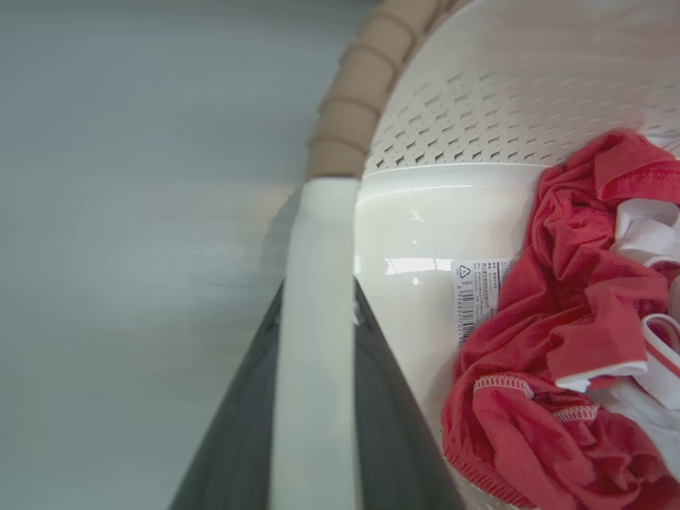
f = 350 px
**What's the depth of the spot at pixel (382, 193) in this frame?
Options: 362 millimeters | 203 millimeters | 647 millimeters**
203 millimeters

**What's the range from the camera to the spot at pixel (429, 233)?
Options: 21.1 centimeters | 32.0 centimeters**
21.1 centimeters

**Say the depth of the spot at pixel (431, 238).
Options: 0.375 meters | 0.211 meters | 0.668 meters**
0.211 meters

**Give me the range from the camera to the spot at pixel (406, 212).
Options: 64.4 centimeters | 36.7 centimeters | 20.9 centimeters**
20.9 centimeters

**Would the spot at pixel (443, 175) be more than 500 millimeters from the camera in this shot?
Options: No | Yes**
No

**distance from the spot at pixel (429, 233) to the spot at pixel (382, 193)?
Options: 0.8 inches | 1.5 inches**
1.5 inches

